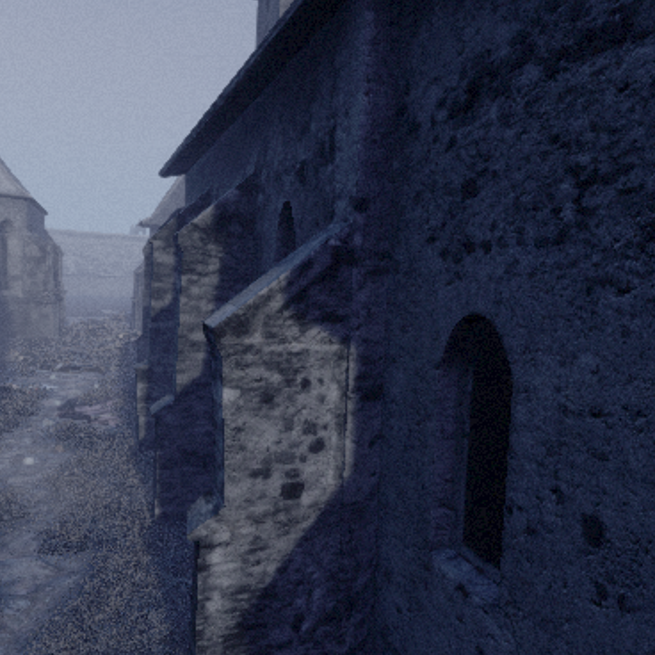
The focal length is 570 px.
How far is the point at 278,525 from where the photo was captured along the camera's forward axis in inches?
220

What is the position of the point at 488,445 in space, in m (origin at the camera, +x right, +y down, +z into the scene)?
(1.29, 0.94, 4.34)

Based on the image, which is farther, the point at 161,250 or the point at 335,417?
the point at 161,250

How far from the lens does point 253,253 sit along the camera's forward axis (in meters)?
9.47

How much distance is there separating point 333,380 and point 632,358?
10.6ft

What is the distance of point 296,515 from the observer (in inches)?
222

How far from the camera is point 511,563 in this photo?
375 centimetres

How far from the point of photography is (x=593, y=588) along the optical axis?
9.98 ft

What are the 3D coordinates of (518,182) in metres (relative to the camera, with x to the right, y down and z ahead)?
(1.30, -0.97, 3.72)

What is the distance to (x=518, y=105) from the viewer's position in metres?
3.73

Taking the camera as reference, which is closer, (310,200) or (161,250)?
(310,200)

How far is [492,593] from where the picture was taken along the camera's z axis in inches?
162

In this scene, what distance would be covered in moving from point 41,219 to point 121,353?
656 inches

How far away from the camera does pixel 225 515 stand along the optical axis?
5395mm

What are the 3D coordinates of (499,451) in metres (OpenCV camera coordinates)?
(1.34, 0.96, 4.21)

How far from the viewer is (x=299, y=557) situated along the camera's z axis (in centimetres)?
568

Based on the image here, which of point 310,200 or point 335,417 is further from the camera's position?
point 310,200

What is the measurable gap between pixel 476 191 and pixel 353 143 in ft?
5.76

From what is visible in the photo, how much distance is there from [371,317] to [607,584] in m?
3.28

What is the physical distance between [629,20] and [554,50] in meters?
0.58

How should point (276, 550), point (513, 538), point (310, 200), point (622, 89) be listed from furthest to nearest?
point (310, 200) > point (276, 550) > point (513, 538) > point (622, 89)

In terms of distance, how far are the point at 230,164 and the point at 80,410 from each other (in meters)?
10.1

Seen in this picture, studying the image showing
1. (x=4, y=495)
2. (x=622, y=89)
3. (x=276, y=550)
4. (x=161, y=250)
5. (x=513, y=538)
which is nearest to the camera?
(x=622, y=89)
